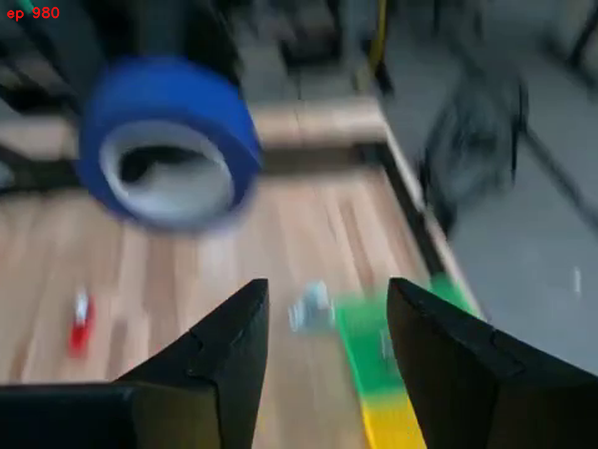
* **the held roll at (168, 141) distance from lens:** 0.14 m
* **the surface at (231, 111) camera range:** 0.14 m
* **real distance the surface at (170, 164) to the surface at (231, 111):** 0.03 m
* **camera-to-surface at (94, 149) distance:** 0.13 m
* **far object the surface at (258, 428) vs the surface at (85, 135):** the surface at (258, 428)
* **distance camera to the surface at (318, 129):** 0.75 m
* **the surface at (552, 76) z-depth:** 2.58 m
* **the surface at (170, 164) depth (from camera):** 0.15 m
